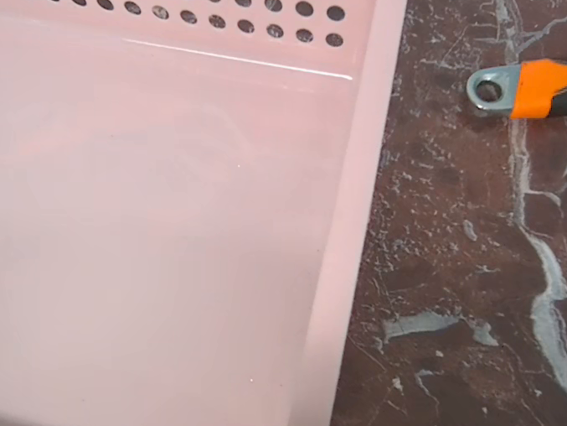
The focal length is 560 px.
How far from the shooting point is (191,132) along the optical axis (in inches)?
11.41

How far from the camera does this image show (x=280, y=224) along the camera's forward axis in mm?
266

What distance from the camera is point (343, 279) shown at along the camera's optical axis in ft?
0.551

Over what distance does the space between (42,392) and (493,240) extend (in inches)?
8.32

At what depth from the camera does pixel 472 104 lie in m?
0.290

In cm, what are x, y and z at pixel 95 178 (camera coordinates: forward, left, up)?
(28.1, 9.2, 1.5)

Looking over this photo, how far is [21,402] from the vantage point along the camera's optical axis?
238 mm

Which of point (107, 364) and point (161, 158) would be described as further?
point (161, 158)

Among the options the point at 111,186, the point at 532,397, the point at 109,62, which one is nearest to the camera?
the point at 532,397

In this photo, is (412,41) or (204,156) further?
(412,41)

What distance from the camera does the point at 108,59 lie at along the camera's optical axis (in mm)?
311

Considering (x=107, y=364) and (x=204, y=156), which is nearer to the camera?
(x=107, y=364)

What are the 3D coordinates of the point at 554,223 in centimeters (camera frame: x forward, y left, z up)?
(26.3, -12.7, -0.5)

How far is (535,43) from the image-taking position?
307mm

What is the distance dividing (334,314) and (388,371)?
8.7 centimetres

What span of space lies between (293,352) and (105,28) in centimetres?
19.1

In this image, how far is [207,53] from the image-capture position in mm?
308

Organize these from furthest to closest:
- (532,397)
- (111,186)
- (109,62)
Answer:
(109,62) → (111,186) → (532,397)

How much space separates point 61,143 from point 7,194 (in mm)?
35

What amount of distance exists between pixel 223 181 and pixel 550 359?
6.56 inches

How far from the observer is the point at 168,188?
27.7 centimetres

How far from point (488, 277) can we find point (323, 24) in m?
0.134

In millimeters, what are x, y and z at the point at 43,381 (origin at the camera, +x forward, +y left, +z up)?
(241, 104, -69)
